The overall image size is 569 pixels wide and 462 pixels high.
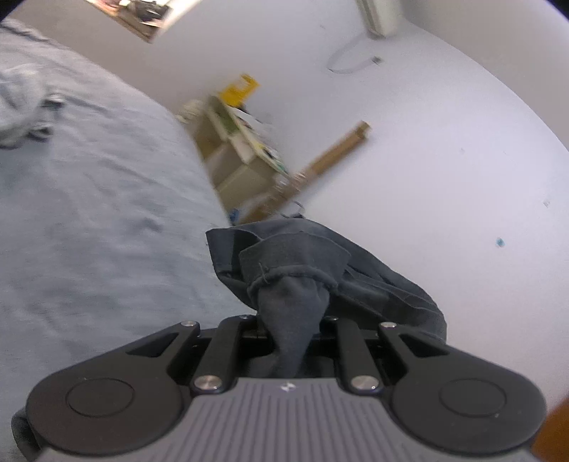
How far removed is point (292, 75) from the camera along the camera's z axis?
2175mm

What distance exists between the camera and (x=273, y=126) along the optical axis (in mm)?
2255

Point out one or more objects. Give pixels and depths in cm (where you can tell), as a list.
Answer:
- dark navy garment [302,270]
- grey-blue bed [89,213]: 41.0 cm

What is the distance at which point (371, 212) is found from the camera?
5.881ft

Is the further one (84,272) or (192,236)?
(192,236)

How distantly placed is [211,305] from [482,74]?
2690 mm

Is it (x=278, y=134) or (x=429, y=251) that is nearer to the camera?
(x=429, y=251)

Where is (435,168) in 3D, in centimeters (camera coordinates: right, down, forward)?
(103.7, -51.6, 164.9)

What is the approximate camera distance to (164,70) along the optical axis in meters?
1.588

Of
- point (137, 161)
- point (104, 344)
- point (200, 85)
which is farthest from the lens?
point (200, 85)

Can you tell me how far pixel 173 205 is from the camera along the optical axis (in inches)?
27.48

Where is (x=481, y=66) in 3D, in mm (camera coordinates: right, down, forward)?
(1760, -1601, 1558)

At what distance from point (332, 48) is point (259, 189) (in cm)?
165.2

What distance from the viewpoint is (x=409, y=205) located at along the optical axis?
5.552 ft

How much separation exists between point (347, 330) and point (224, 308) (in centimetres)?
57.6

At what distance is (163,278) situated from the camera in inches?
19.89

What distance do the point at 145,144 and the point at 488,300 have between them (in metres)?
1.995

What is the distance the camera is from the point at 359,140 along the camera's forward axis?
1.894 metres
